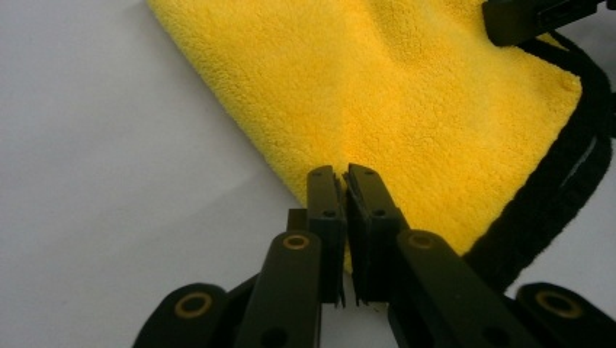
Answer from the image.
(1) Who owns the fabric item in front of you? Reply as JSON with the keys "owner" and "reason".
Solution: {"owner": null, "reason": "The photo can't show who owns it."}
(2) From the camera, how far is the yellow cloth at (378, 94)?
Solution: That's 121mm.
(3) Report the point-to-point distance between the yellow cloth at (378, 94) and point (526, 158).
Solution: Looks like 59mm.
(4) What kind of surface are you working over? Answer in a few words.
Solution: A plain, pale surface.
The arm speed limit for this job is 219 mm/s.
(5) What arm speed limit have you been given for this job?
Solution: My arm speed limit for this job is 219 mm/s.
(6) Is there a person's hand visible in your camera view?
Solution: No, there isn't a person's hand in view.
